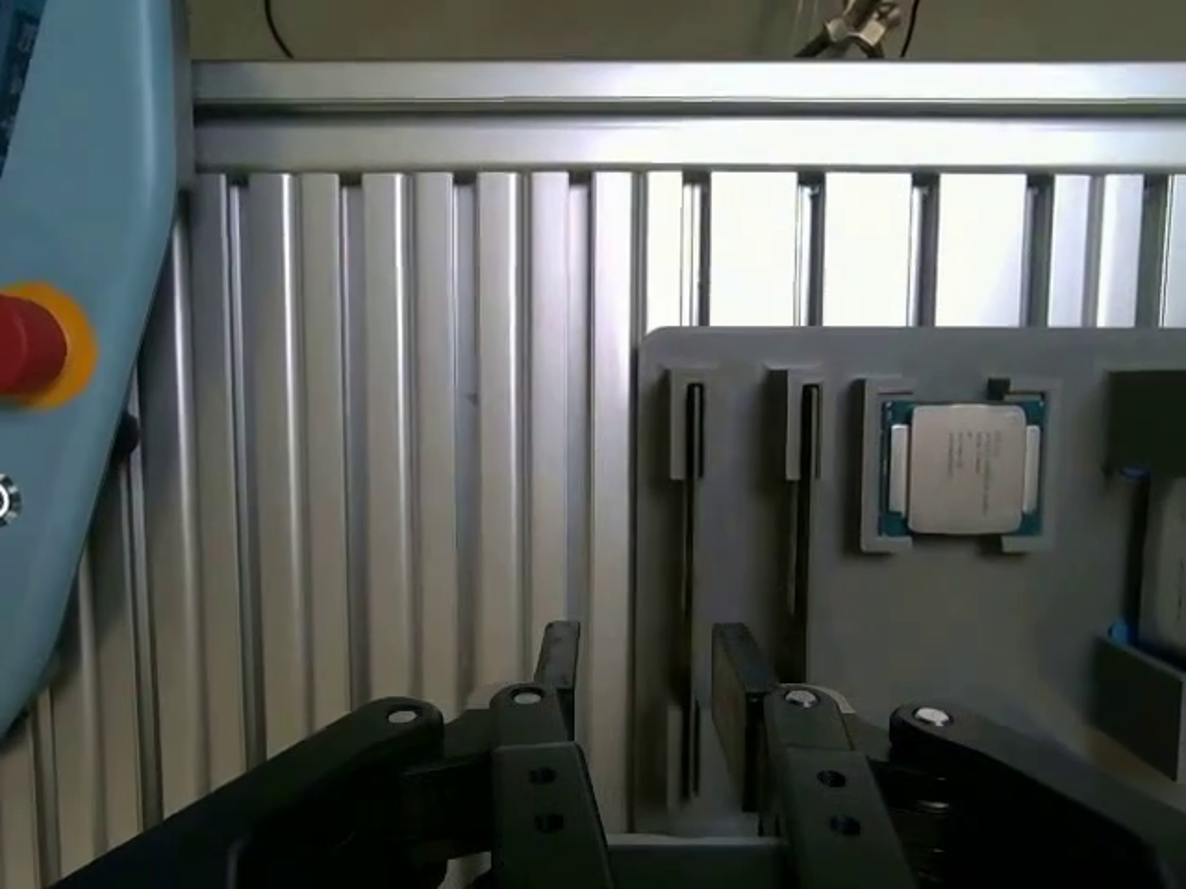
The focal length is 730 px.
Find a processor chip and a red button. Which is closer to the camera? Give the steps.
Processor chip: pixel (966, 463), depth ≈ 23.6 cm
Red button: pixel (28, 343), depth ≈ 20.1 cm
Depths: 20.1 < 23.6
Answer: red button
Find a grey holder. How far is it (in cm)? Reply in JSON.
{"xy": [1075, 610], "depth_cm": 25.3}
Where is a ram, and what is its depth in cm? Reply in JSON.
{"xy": [688, 556], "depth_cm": 25.3}
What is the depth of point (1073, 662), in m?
0.26
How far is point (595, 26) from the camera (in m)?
1.12
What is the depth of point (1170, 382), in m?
0.22
